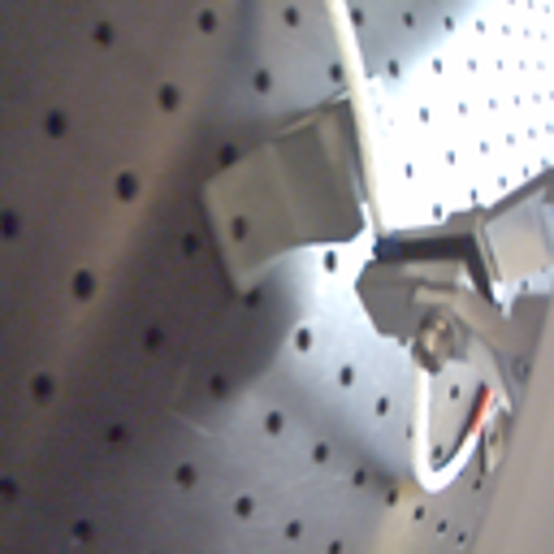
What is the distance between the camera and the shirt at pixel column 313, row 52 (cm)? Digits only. No shirt visible.
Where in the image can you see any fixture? column 283, row 183
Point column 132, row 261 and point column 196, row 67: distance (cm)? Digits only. 5.0
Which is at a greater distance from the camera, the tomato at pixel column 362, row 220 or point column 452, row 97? Tomato not found.
